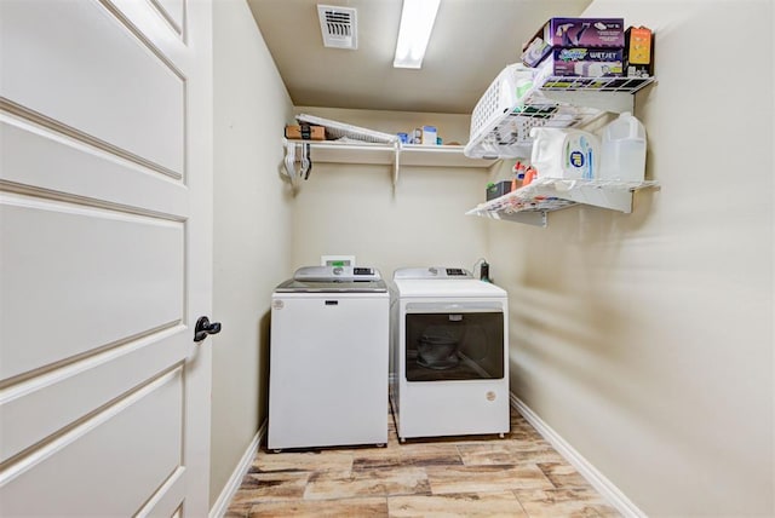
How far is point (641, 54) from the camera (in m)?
1.19
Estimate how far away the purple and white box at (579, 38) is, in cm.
115.4
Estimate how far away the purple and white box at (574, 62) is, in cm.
115.5
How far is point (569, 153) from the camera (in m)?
1.28
